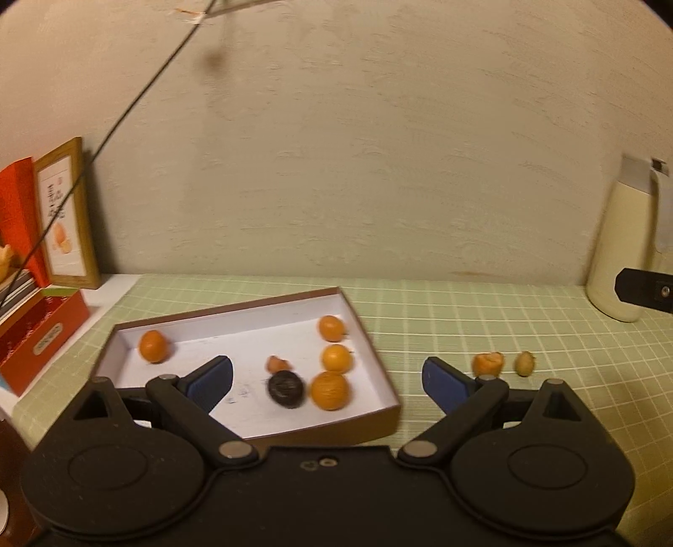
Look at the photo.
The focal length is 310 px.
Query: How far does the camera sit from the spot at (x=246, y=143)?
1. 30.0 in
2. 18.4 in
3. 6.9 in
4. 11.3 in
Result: 2
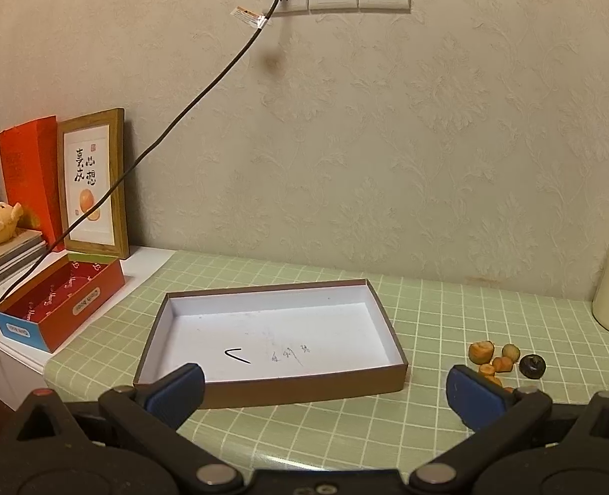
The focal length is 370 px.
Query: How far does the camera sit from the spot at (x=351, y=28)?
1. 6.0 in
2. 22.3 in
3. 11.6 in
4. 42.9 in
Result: 2
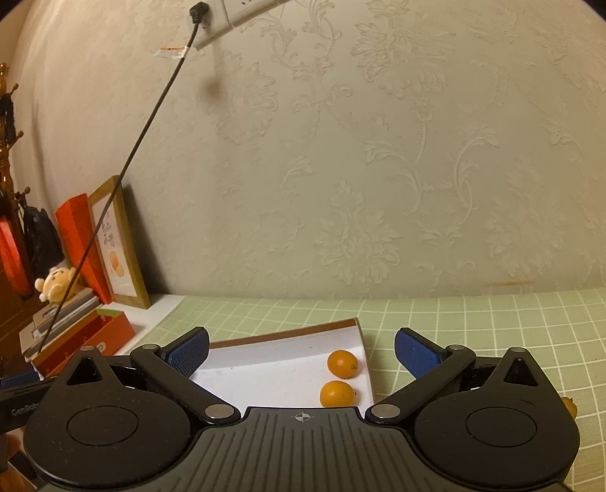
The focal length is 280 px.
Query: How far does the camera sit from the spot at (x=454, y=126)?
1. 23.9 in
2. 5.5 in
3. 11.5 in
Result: 3
